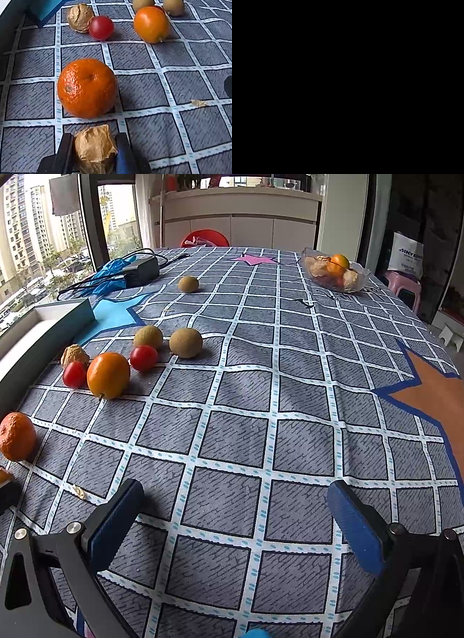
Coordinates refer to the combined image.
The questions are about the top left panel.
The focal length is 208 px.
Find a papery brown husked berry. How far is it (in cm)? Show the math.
Position in the image: (94, 156)
Edges: (76, 158), (116, 150)
Size in pixels = √((116 - 76)² + (158 - 150)²) = 41 px
Physical size ≈ 2.1 cm
Distance from the camera = focal length × physical size / size in pixels = 208 × 2.1 / 41 = 10.7 cm
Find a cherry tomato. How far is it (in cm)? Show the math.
Position in the image: (101, 28)
Edges: (87, 28), (114, 28)
Size in pixels = 114 - 87 = 27 px
Physical size ≈ 2.4 cm
Distance from the camera = focal length × physical size / size in pixels = 208 × 2.4 / 27 = 18.5 cm
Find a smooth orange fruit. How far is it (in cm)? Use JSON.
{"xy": [151, 23], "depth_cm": 17.5}
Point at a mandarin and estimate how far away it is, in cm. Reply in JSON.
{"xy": [87, 88], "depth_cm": 12.2}
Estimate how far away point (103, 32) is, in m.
0.183
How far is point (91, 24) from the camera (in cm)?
18.6
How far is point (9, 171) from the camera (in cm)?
11.5
